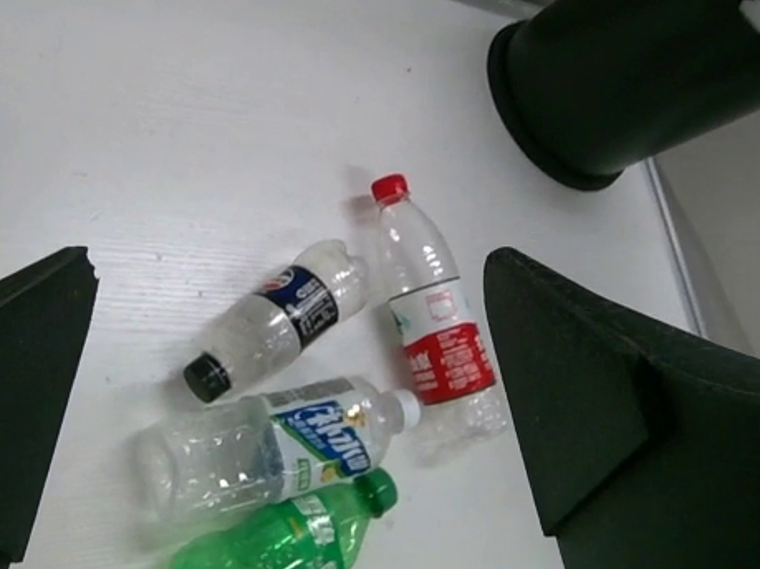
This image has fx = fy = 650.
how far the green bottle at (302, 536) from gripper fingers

31.6 centimeters

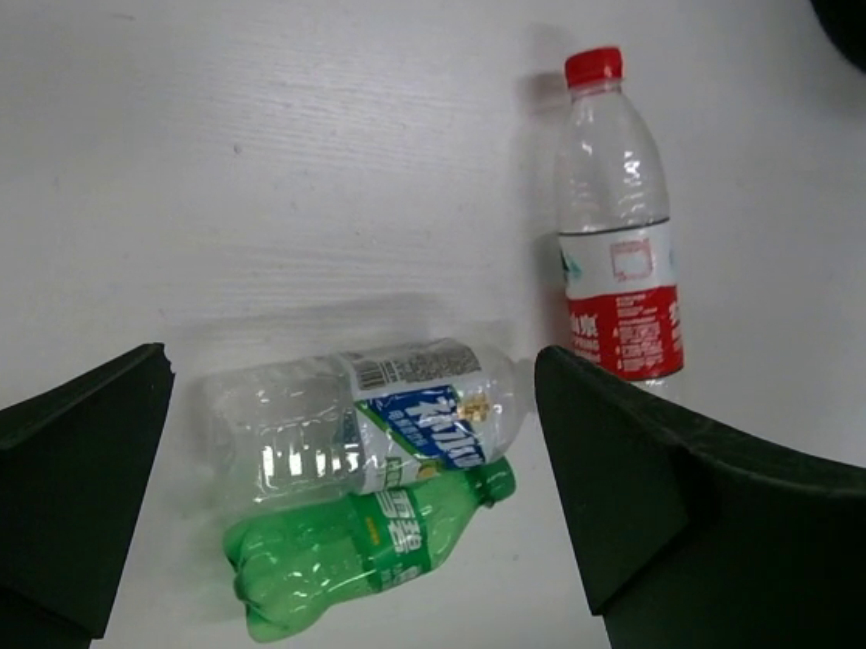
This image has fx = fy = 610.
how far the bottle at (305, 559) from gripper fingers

19.4 centimeters

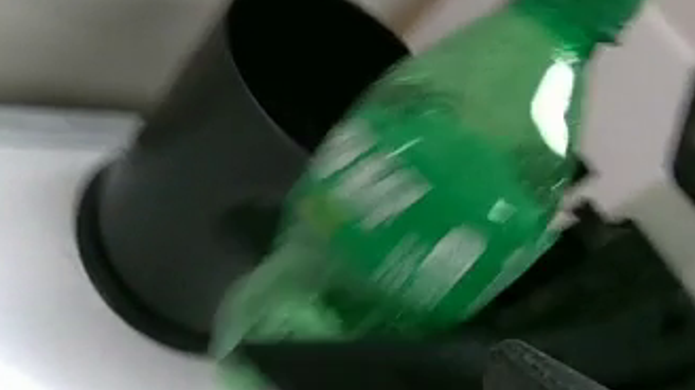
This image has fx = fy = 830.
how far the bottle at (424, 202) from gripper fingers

8.3 centimeters

